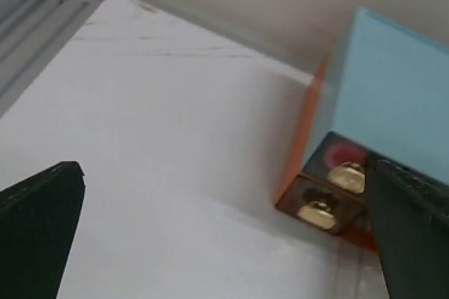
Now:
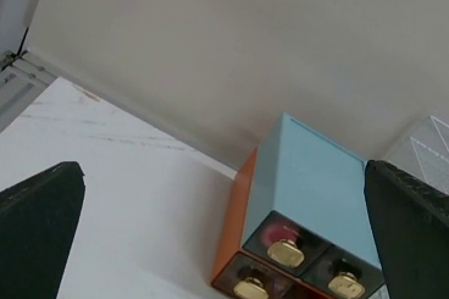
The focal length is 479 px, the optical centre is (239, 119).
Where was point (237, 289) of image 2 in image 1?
[301, 214]
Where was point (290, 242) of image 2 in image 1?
[355, 165]
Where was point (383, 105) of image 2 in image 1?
out of view
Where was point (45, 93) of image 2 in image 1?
[98, 11]
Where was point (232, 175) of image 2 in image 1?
[307, 80]
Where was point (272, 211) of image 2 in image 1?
[330, 132]
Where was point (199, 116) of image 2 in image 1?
[267, 18]
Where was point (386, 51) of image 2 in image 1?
out of view
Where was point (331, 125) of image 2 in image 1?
[422, 15]
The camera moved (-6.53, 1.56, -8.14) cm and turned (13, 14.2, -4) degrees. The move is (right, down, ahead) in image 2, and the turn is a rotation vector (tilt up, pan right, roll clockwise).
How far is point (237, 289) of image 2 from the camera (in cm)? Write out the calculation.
In image 1: (301, 214)
Lens distortion: small
With the camera's turn undone = (301, 214) rotated by (-13, -14.2, 4) degrees = (170, 335)
Disparity in x = 170 - 237 = -67 px
Pixels from centre = 170 - 239 = -69 px
Depth = (focal length × move right - pixels from centre × move ahead) / disparity = (479 × (-6.53) - (-69) × (-8.14)) / (-67) = (-3127.87 - 561.66) / (-67) = -3689.53 / (-67) = 55.1 cm
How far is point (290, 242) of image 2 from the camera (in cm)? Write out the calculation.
In image 1: (355, 165)
Lens distortion: small
With the camera's turn undone = (355, 165) rotated by (-13, -14.2, 4) degrees = (229, 281)
Disparity in x = 229 - 290 = -61 px
Pixels from centre = 229 - 239 = -10 px
Depth = (focal length × move right - pixels from centre × move ahead) / disparity = (479 × (-6.53) - (-10) × (-8.14)) / (-61) = (-3127.87 - 81.4) / (-61) = -3209.27 / (-61) = 52.6 cm
